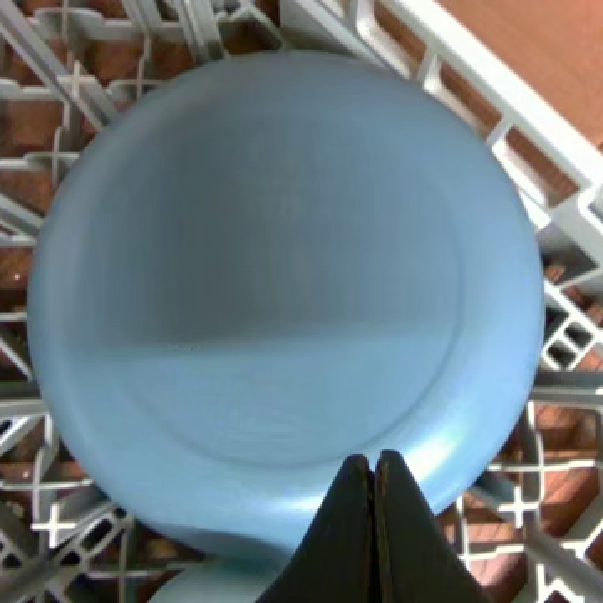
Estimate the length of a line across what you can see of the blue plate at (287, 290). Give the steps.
True size ≈ 17.3 cm
Opposite edges: (38, 371), (529, 226)
Apparent size = sqrt((529 - 38)^2 + (371 - 226)^2) = 512 px
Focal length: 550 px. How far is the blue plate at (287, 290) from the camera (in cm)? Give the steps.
Distance from the camera = focal length * true size / apparent size = 550 * 17.3 / 512 = 18.6 cm
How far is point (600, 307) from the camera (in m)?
0.270
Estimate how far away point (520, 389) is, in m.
0.181
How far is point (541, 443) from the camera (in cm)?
25.6
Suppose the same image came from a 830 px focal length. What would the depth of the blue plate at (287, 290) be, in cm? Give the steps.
Distance from the camera = focal length * true size / apparent size = 830 * 17.3 / 512 = 28.0 cm
